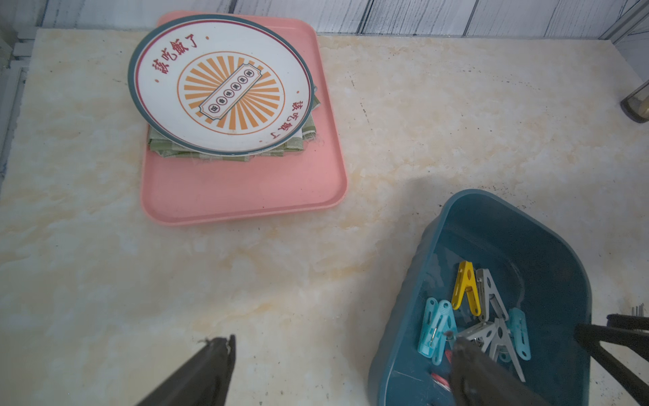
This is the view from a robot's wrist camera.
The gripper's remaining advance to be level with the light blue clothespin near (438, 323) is 9.7 centimetres.
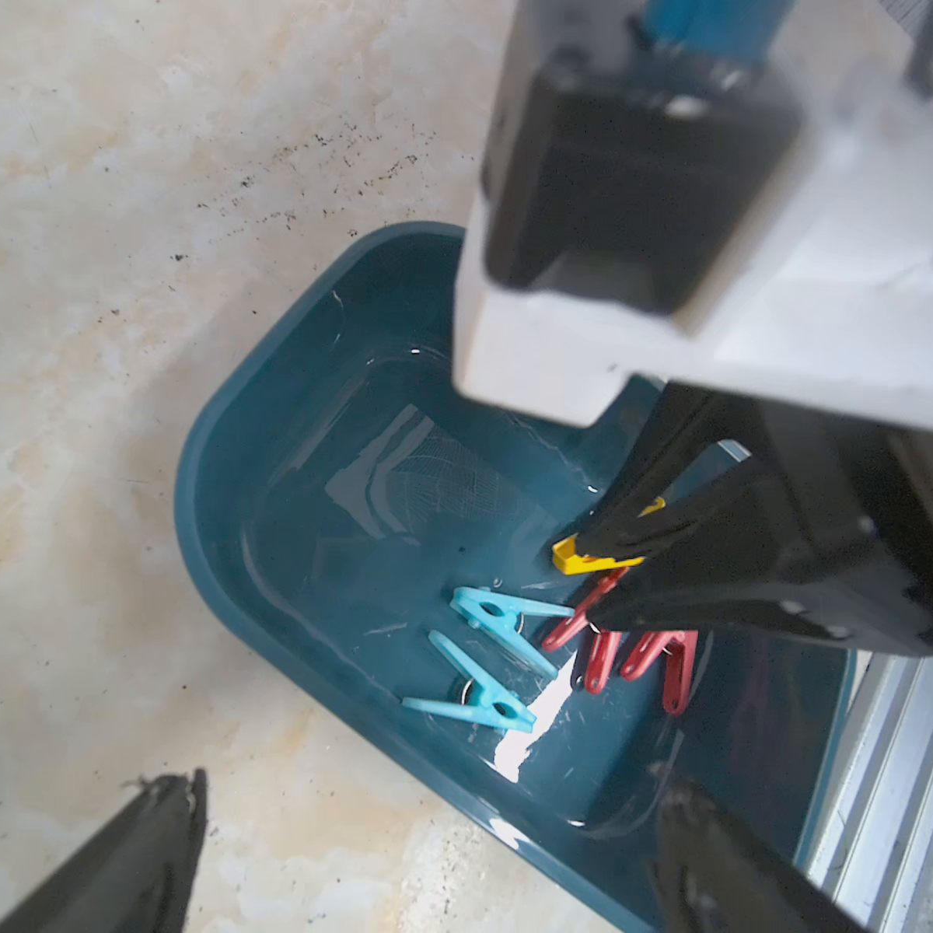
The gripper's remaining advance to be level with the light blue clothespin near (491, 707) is 8.7 centimetres.
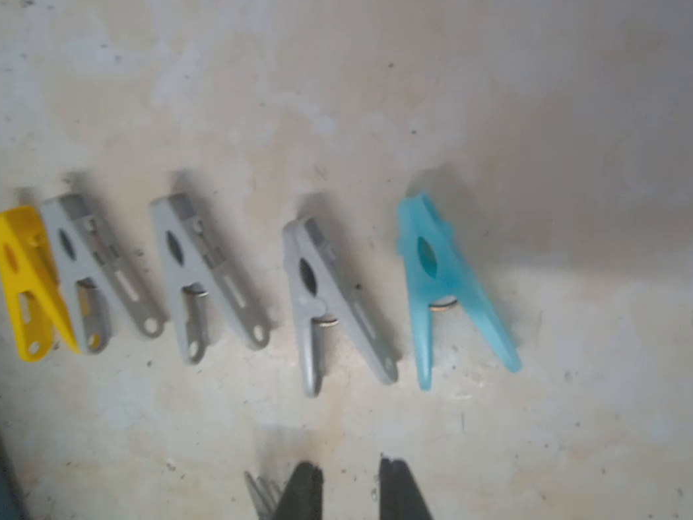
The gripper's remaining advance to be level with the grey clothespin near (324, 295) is 4.6 centimetres.
